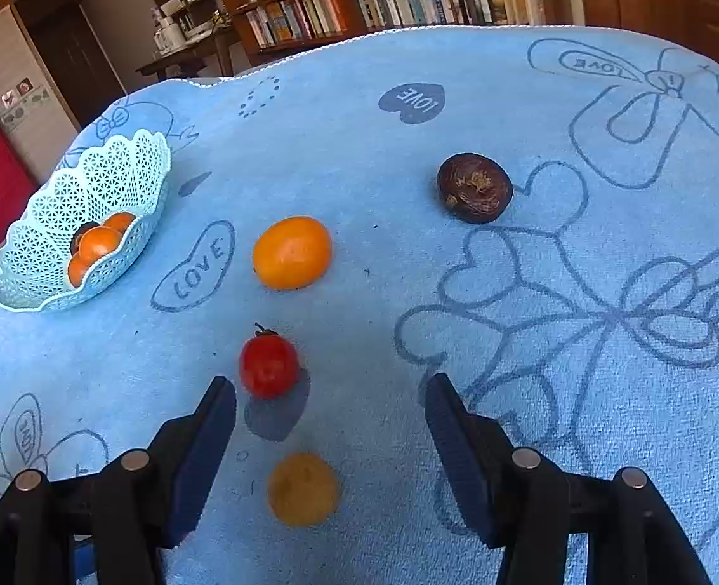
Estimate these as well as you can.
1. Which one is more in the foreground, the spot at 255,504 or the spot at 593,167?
the spot at 255,504
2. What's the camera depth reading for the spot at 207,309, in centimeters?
22.7cm
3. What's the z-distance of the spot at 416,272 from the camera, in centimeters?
20.1cm
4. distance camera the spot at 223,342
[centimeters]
20.6cm
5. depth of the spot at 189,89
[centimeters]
46.8cm
